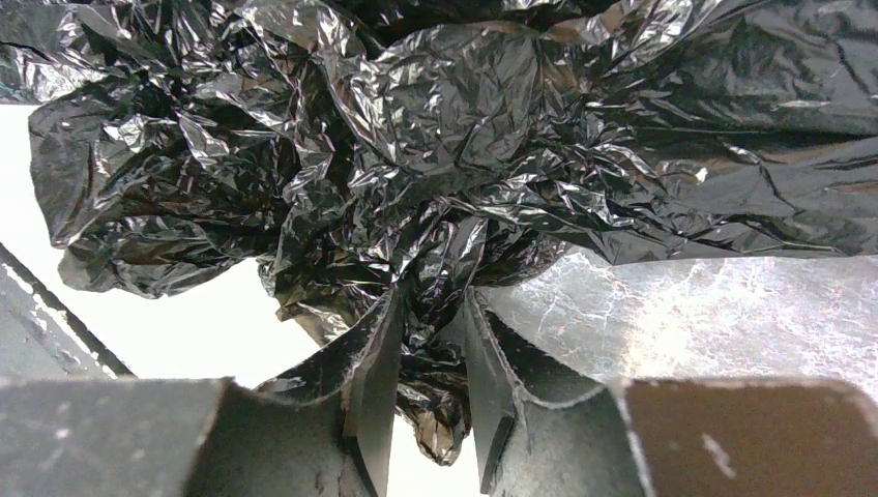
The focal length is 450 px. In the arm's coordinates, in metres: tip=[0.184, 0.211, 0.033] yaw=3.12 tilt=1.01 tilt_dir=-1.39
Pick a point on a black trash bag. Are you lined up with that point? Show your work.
Black trash bag: pixel (370, 144)
Spot straight below the gripper: (432, 300)
Offset right in the image: about 0.003 m
Offset up in the image: about 0.035 m
Image right, in the arm's axes = (cos(yaw), sin(yaw)) = (cos(3.12), sin(3.12)) = (-1.000, 0.022)
Image up, in the arm's axes = (-sin(yaw), cos(yaw)) = (-0.022, -1.000)
Move = offset right * image right + offset up * image up = 0.003 * (-1.000, 0.022) + 0.035 * (-0.022, -1.000) = (-0.004, -0.035) m
New position = tip + move = (0.184, 0.211) + (-0.004, -0.035) = (0.180, 0.176) m
Distance to move = sqrt((-0.004)^2 + (-0.035)^2) = 0.035 m
Lined up (within 0.02 m)? 0.035 >= 0.02, so no
